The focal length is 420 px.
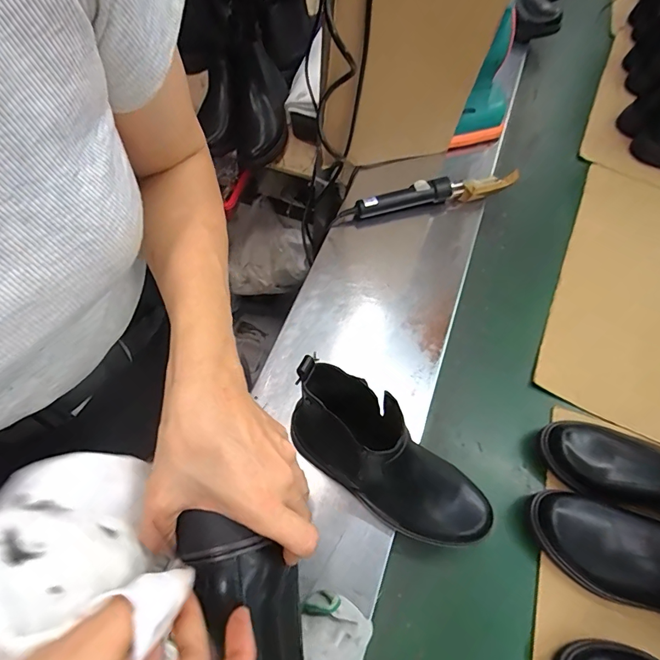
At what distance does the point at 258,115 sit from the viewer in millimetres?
800

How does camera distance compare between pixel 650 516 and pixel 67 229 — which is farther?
pixel 650 516

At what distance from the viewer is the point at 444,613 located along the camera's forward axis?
0.488 meters

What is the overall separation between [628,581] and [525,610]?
11.8 cm

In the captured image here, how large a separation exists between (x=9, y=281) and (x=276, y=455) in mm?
167

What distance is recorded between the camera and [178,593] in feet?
0.695

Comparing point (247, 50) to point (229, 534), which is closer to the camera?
point (229, 534)

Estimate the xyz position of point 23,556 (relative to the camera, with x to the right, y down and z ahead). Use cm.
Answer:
(-16.0, 11.9, 21.9)

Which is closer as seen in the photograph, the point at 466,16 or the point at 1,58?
the point at 1,58

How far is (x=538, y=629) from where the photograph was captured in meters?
0.490

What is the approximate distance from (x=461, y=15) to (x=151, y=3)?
1.913 feet

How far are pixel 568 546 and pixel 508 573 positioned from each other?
0.258ft

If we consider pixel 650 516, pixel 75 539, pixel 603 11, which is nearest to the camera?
pixel 75 539

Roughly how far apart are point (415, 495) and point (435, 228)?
480mm

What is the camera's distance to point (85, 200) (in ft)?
0.677

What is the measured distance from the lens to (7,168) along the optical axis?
0.577ft

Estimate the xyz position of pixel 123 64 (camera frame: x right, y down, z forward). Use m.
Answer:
(-0.105, -0.135, 0.212)

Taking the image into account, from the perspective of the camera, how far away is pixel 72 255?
21.2 centimetres

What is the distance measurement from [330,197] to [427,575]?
67.0cm

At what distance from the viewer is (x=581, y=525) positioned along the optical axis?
49.4 cm

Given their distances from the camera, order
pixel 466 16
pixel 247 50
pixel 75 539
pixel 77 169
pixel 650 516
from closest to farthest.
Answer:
pixel 77 169 < pixel 75 539 < pixel 650 516 < pixel 466 16 < pixel 247 50

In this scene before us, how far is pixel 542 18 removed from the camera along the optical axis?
0.985 m

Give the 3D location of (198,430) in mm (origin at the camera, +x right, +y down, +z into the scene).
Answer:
(-76, 58, 241)
